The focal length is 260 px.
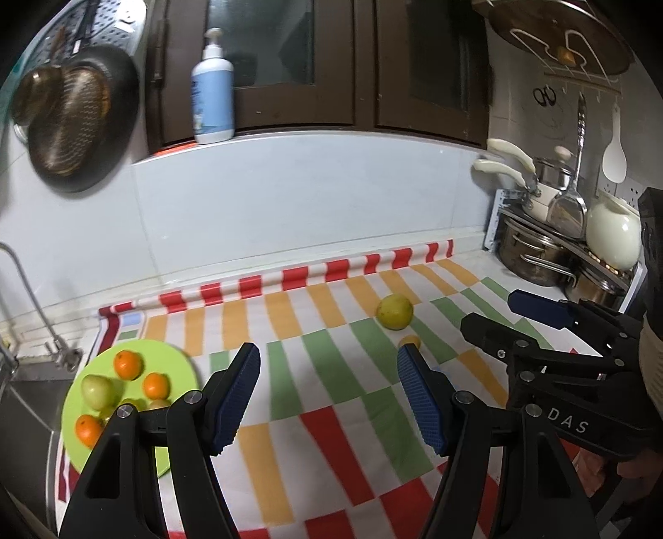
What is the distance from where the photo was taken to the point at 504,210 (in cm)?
47.5

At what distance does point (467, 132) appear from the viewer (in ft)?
1.562

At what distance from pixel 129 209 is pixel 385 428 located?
44.0cm

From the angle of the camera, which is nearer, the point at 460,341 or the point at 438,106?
the point at 460,341

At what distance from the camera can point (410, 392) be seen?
0.309 ft

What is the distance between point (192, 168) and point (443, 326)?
0.428m

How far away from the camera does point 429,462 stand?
18.3 cm

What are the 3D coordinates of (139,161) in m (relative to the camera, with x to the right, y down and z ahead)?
(-0.274, -0.175, 0.263)

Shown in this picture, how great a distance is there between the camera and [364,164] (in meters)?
0.383

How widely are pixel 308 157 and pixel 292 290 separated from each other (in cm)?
21.6

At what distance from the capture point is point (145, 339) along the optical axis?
0.287 m

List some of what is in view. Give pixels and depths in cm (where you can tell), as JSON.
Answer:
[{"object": "yellow-green pear", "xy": [395, 311], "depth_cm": 32.5}, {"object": "small yellow-orange fruit", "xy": [410, 340]}, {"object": "lime-green plate", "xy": [173, 357], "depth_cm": 27.1}, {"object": "green pear", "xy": [97, 390]}]

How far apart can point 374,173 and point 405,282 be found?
0.656ft

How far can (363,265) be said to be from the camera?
1.495ft

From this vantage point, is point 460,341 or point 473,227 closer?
point 460,341

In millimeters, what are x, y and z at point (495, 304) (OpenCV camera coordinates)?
(295, 40, 378)

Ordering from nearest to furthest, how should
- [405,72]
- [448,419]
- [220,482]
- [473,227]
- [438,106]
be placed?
[448,419] < [220,482] < [405,72] < [438,106] < [473,227]

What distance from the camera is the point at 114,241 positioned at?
0.963 feet
